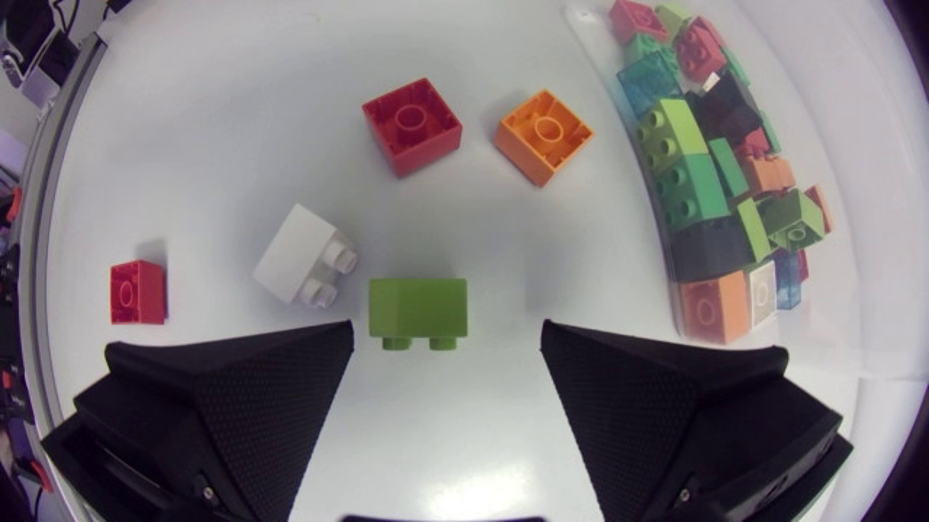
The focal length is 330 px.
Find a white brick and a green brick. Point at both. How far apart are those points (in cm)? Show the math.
White brick: at (302, 254), depth: about 10.5 cm
Green brick: at (418, 308), depth: about 10.2 cm
Offset across the image: about 4.4 cm
Depth offset = 10.5 - 10.2 = 0.3 cm
Straight-line distance = sqrt(offset across the image^2 + depth offset^2) = sqrt(4.4^2 + 0.3^2) = 4.4 cm
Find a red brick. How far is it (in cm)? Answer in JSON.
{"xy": [411, 123], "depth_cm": 13.8}
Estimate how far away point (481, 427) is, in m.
0.124
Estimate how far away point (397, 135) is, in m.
0.134
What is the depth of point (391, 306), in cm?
10.2
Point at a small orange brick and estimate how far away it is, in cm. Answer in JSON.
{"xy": [542, 137], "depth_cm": 13.1}
